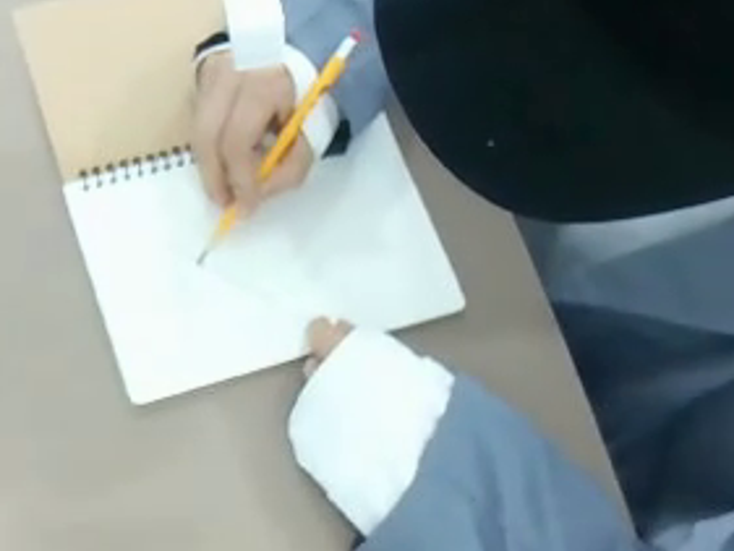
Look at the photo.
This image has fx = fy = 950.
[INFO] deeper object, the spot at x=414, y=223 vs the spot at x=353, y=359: the spot at x=414, y=223
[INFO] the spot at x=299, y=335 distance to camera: 54.0 cm
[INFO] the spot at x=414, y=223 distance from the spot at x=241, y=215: 11.4 cm
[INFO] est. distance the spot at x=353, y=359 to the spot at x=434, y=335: 8.8 cm
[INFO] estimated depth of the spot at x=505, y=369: 57.0 cm
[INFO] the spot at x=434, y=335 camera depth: 56.5 cm
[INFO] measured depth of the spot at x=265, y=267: 55.0 cm
